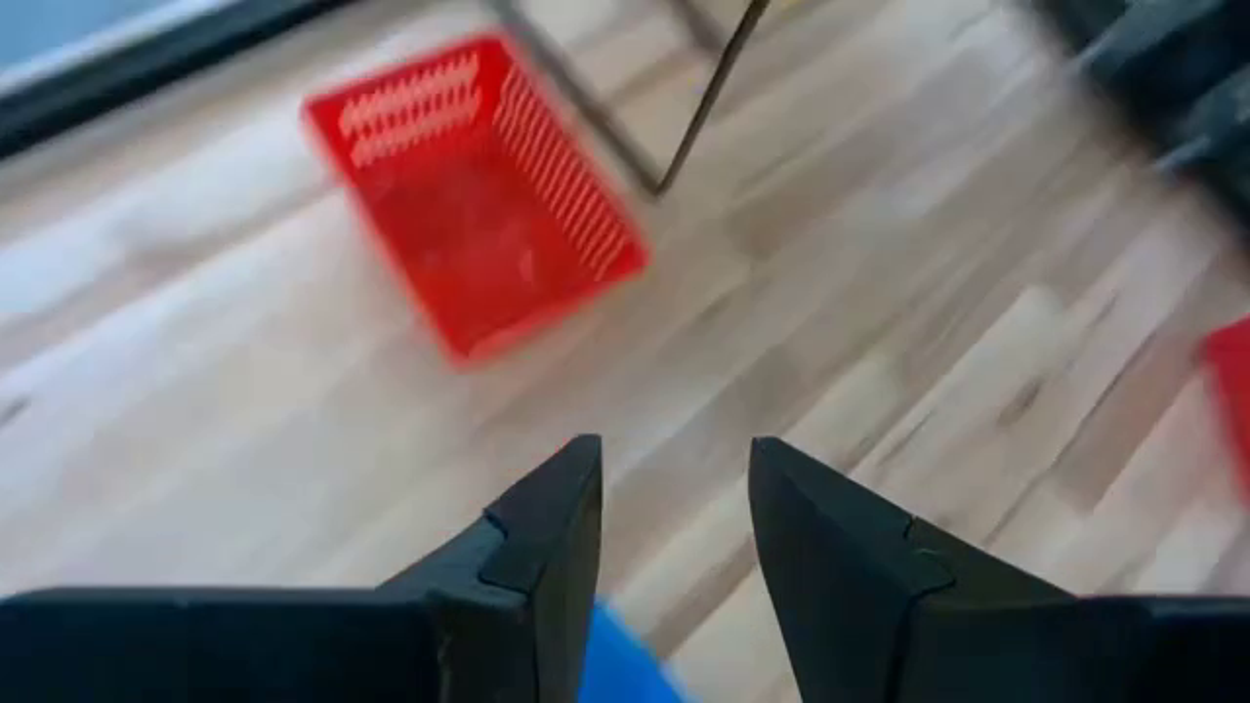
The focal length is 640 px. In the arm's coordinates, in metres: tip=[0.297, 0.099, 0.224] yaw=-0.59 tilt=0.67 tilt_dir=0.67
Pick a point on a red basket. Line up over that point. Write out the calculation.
Red basket: at (481, 186)
Spot straight below the gripper: (544, 516)
Error right in the image ≈ -0.045 m
Error up in the image ≈ 0.186 m
Image right, in the arm's axes = (cos(yaw), sin(yaw)) = (cos(-0.59), sin(-0.59)) = (0.831, -0.556)
Image up, in the arm's axes = (-sin(yaw), cos(yaw)) = (0.556, 0.831)
Move = error right · image right + error up · image up = -0.045 · (0.831, -0.556) + 0.186 · (0.556, 0.831) = (0.066, 0.180) m
Goal = tip + move = (0.297, 0.099) + (0.066, 0.180) = (0.363, 0.279) m
Distance to move = √(0.066² + 0.180²) = 0.192 m
Lined up already (within 0.02 m)? 0.192 ≥ 0.02, so no
